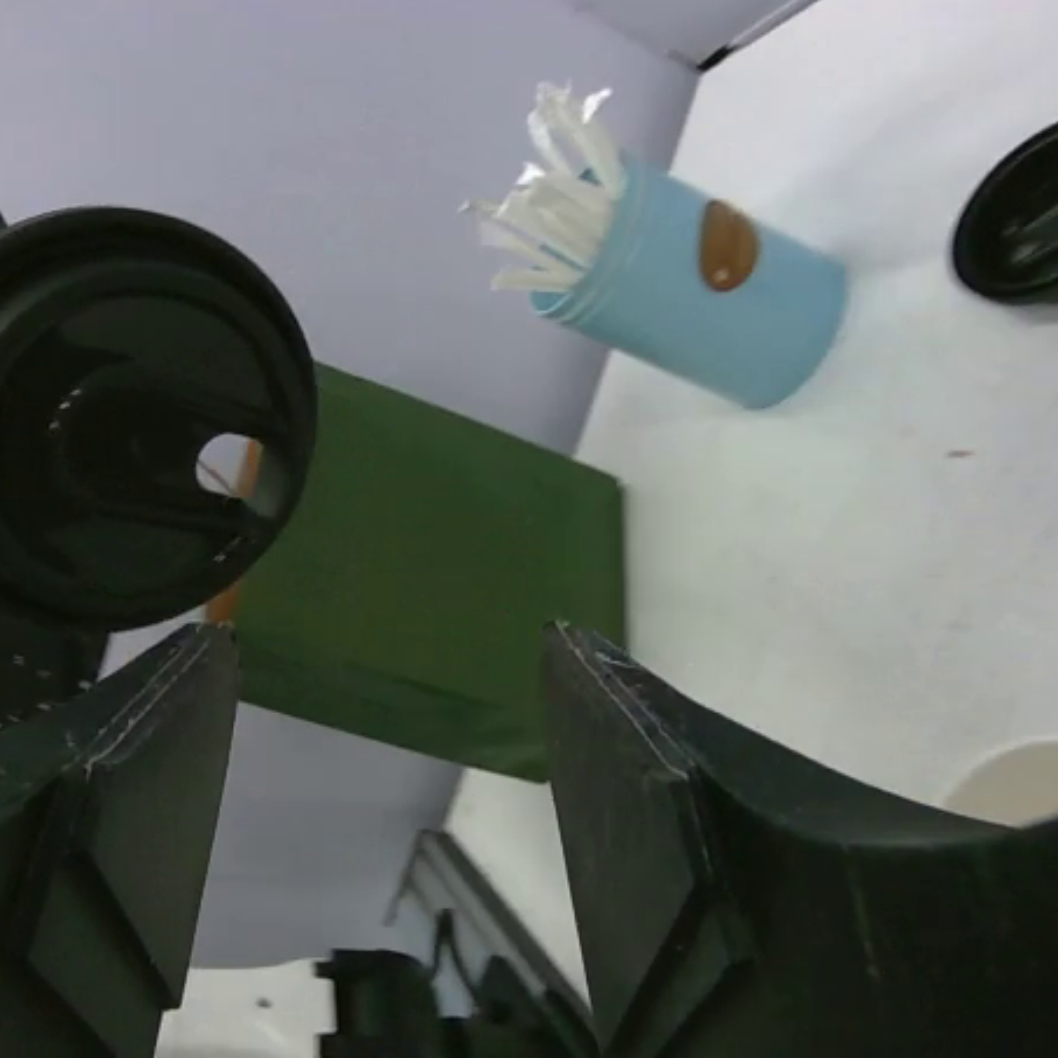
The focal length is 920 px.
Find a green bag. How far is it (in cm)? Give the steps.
Pixel: (440, 538)
Edges: (385, 738), (497, 434)
Span in the image = √((497 - 385)² + (738 - 434)²) = 324 px
Physical span ≈ 22.7 cm
Distance from the camera = focal length · physical span / span in the image = 920 · 22.7 / 324 = 64.5 cm
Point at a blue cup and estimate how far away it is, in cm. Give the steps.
Pixel: (694, 288)
Edges: (659, 364), (737, 210)
Span in the image = √((737 - 659)² + (364 - 210)²) = 173 px
Physical span ≈ 9.6 cm
Distance from the camera = focal length · physical span / span in the image = 920 · 9.6 / 173 = 51.1 cm
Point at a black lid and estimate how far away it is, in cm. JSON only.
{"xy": [1054, 223], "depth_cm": 40.7}
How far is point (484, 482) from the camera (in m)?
0.640
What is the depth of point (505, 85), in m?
0.817
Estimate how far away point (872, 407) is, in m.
0.486
